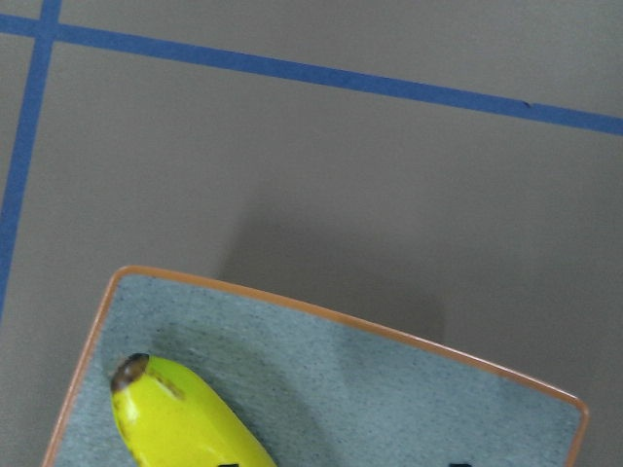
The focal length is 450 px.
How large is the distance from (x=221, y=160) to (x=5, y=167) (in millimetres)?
120

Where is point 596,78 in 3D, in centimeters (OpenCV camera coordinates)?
(17.0, -9.4, 26.8)

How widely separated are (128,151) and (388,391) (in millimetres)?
188

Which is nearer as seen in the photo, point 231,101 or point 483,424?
point 483,424

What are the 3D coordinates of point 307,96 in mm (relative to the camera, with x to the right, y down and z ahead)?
(-2, -80, 260)

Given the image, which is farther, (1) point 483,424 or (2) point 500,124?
(2) point 500,124

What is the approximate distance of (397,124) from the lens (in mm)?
261

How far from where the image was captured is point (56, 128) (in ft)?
0.822

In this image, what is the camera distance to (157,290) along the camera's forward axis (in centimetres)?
20.5

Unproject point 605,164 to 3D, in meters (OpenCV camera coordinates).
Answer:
(0.174, -0.042, 0.266)

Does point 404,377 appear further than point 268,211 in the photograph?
No

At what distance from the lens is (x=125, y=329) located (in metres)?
0.207

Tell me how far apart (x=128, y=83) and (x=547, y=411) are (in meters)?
0.274

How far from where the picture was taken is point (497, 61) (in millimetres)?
264

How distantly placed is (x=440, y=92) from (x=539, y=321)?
0.144 metres

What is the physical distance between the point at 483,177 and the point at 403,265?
2.72 inches

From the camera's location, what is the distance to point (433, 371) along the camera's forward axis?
206 mm

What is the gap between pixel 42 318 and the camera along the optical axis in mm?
250

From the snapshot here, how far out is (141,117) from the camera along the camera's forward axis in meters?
0.255

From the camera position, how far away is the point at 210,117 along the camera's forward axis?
0.257 metres

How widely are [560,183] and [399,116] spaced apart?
0.334 ft
